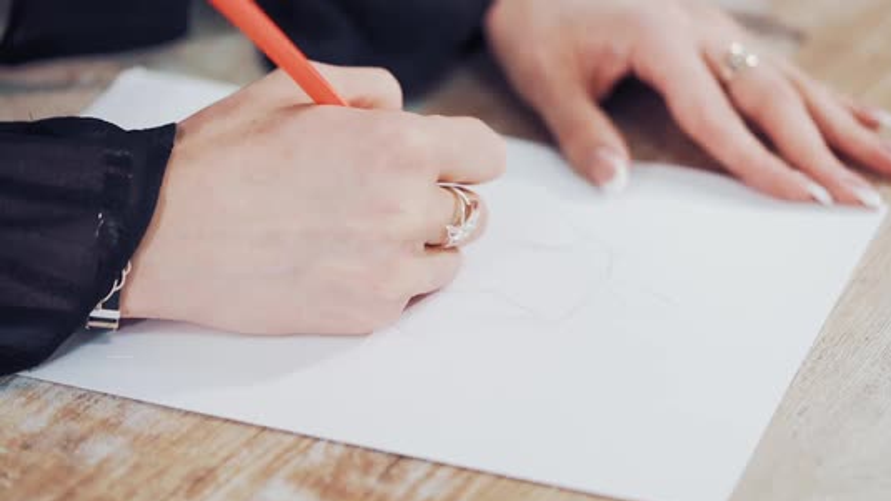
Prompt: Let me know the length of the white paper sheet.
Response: I'd guess 21.8 centimeters.

